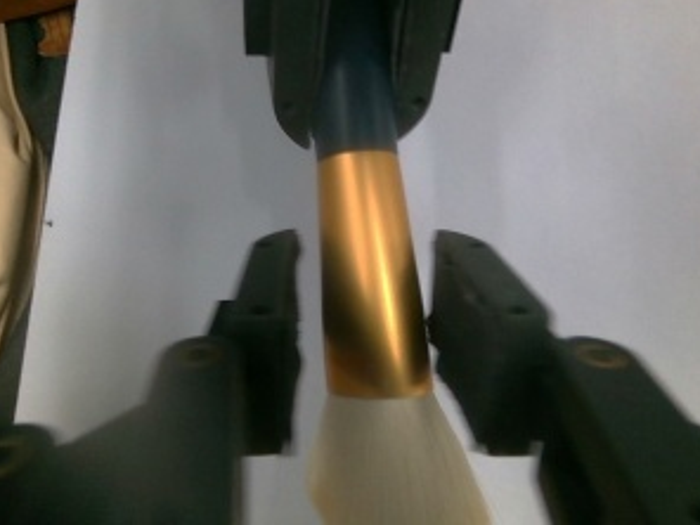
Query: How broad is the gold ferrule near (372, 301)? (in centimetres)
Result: About 1.6 centimetres across.
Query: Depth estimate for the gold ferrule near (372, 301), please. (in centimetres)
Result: Depth: 8.2 centimetres.
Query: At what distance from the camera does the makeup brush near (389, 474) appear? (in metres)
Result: The camera is 0.076 metres from the makeup brush near (389, 474).
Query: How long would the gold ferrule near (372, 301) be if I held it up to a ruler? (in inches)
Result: It measures roughly 1.6 inches.
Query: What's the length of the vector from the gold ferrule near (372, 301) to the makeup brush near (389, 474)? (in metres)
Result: I'd say 0.026 metres.
